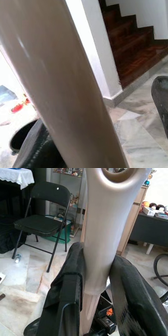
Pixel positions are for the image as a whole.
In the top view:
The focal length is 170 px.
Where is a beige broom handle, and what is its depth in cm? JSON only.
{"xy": [52, 99], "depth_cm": 6.1}
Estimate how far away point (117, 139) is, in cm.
7.7
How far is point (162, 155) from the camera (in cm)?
97.0
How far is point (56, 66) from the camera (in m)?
0.06
